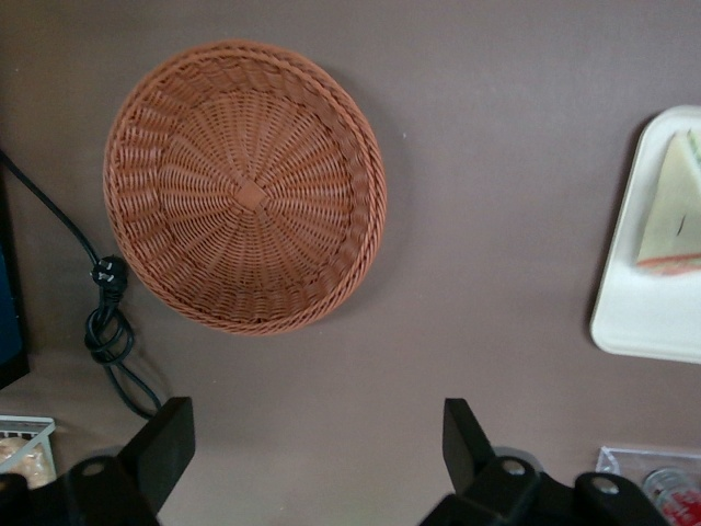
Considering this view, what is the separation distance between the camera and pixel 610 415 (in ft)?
1.700

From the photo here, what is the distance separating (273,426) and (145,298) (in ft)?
0.765

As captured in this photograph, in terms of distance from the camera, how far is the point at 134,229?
0.456m

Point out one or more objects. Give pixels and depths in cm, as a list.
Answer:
- sandwich (674, 209): 43.9 cm
- tray (657, 318): 47.7 cm

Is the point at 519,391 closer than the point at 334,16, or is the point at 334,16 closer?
the point at 334,16

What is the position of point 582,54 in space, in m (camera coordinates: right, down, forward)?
(0.226, -0.212, 0.417)

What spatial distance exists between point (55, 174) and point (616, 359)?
2.276 ft

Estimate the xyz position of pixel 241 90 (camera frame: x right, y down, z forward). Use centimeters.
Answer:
(-11.6, -18.5, 43.9)

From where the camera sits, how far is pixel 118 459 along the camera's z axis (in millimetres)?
112

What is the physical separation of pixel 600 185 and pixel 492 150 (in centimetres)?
12.2

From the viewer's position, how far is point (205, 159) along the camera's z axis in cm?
45.9

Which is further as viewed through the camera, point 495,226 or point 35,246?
point 35,246

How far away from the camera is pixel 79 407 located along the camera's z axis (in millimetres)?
579

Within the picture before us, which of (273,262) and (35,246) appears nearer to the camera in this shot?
(273,262)

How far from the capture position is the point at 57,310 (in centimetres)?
54.1

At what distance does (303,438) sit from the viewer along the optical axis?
0.563 metres

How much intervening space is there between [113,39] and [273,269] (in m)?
0.296

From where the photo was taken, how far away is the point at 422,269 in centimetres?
48.8
